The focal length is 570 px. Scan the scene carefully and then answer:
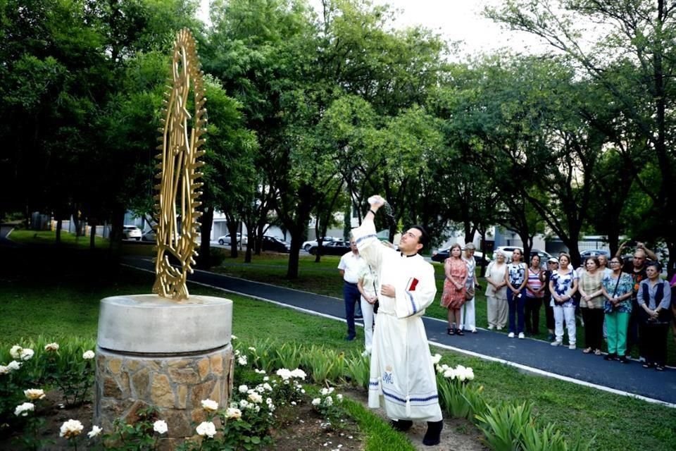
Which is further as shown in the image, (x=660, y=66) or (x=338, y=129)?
(x=338, y=129)

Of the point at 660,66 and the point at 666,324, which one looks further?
the point at 660,66

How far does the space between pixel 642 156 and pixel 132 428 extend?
16156 mm

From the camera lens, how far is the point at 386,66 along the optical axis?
693 inches

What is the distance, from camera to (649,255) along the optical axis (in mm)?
9820

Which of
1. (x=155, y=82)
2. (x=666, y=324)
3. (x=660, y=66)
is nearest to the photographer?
(x=666, y=324)

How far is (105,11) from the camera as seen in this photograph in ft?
48.5

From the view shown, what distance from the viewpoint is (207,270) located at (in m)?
23.7

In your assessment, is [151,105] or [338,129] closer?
[151,105]

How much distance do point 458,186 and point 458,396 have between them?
57.2ft

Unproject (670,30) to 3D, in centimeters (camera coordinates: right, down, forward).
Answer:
(611, -358, 1040)

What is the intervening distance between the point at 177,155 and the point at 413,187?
18.4 m

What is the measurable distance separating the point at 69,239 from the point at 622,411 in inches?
1635

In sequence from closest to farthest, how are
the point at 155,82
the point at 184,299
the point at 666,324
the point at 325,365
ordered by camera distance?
the point at 184,299 < the point at 325,365 < the point at 666,324 < the point at 155,82

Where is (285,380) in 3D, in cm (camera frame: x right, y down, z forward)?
(-54, 158, 577)

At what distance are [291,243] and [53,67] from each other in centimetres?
1076

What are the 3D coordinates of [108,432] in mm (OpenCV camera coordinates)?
(-1788, 1607, 4395)

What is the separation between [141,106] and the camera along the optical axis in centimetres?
1239

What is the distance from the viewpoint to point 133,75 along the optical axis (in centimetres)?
1385

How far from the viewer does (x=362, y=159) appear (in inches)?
645

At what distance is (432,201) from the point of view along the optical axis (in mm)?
26641

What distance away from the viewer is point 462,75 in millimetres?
17781

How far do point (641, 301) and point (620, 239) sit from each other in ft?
84.5
